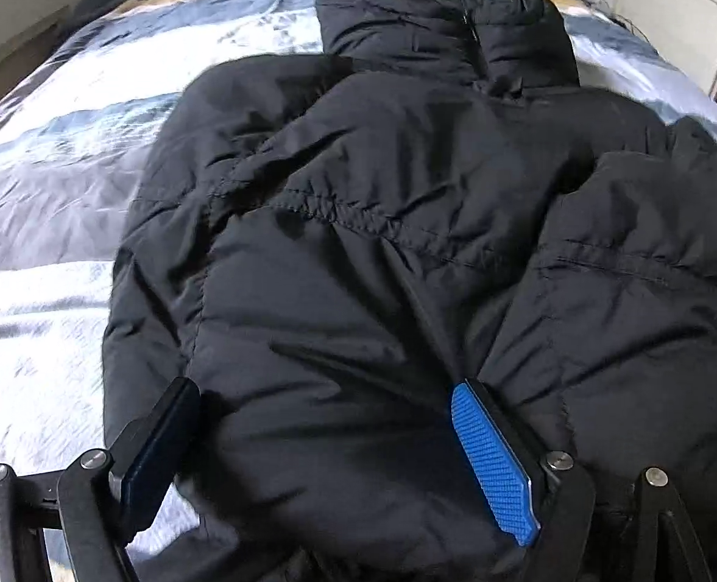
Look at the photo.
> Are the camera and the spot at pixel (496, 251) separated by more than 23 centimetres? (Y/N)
N
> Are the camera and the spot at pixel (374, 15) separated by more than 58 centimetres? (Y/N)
N
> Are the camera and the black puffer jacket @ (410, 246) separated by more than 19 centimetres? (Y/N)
N
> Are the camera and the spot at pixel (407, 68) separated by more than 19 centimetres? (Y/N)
Y
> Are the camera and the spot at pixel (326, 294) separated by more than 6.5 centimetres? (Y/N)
Y
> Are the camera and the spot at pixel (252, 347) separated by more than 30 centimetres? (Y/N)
N
